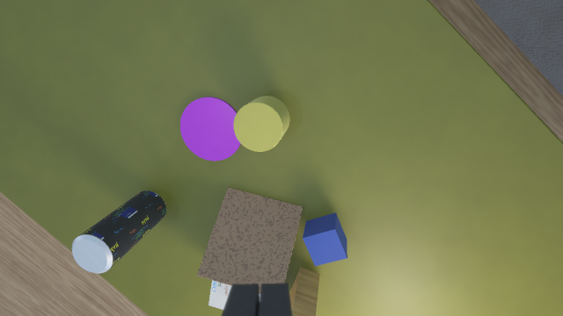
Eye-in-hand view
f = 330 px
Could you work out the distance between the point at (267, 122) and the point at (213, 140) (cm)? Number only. 10.9
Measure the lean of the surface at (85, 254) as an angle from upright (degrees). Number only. 90
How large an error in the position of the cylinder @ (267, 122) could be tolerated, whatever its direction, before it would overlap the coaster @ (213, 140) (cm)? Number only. 0.6
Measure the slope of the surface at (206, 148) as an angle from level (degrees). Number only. 0
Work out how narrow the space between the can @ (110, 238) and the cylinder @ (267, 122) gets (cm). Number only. 17.8
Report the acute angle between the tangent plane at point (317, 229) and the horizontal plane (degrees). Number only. 89
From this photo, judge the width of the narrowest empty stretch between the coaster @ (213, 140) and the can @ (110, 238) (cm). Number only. 9.3
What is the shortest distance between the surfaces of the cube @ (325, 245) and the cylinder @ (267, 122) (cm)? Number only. 12.7
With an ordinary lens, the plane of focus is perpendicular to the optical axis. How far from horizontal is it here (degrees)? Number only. 21
